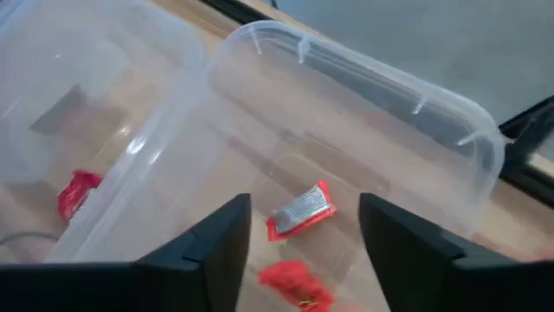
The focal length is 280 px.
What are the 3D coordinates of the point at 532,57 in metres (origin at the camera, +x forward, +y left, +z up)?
(1.184, -1.061, 0.420)

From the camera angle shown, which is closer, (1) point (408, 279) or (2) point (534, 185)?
(1) point (408, 279)

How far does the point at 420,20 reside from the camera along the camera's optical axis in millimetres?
1297

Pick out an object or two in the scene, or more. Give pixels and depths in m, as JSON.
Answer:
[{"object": "red candy", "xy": [290, 282], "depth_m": 0.285}, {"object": "silver-and-red candy", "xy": [301, 211], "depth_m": 0.307}]

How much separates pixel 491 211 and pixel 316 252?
0.597 feet

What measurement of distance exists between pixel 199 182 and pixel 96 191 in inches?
5.19

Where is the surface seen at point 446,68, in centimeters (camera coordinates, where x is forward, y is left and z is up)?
(122.2, -71.6, 38.8)

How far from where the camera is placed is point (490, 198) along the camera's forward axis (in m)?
0.286

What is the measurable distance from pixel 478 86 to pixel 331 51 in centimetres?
115.7

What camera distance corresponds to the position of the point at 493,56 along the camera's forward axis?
120.6cm

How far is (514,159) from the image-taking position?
0.273m

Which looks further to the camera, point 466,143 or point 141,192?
point 141,192

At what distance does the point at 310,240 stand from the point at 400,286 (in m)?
0.228

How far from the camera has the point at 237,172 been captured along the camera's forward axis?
0.329 meters

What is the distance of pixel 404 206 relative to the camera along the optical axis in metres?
0.295

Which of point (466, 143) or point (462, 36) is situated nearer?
point (466, 143)

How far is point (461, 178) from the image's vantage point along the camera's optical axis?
0.295 m

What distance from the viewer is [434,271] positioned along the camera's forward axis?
0.206 feet
